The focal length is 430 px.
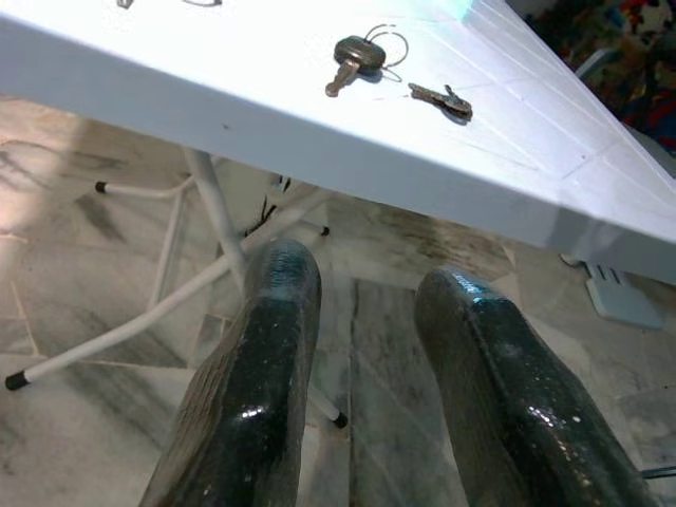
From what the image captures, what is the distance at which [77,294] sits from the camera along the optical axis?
0.871 meters

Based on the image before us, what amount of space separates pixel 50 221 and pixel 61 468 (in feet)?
1.701

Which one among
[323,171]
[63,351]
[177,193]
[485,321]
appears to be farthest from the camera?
[177,193]

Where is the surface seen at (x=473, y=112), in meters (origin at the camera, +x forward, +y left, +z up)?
(0.335, -0.105, 0.114)

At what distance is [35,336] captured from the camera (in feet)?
2.617

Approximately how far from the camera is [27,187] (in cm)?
96.0

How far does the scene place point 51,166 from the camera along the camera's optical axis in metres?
1.016

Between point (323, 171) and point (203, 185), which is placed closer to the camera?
point (323, 171)

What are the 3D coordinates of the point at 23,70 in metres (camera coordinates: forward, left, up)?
(0.192, 0.143, 0.085)

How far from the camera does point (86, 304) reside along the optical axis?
0.865m

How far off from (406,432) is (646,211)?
76.8 centimetres

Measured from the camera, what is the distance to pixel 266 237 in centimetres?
60.6

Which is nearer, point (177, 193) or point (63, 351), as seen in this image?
point (63, 351)

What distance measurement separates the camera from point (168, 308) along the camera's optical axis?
75.4 cm

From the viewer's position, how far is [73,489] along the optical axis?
0.692m

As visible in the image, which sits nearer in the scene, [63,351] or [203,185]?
[203,185]

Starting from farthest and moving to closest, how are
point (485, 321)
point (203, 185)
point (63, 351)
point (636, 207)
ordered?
point (63, 351)
point (203, 185)
point (636, 207)
point (485, 321)

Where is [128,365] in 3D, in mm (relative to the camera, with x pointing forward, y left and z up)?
(829, 412, -210)

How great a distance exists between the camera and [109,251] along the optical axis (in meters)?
0.949

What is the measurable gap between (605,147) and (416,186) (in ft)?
0.975

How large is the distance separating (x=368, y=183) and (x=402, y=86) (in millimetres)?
104

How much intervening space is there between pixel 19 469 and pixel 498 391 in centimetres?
87.4

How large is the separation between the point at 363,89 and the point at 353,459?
808 mm
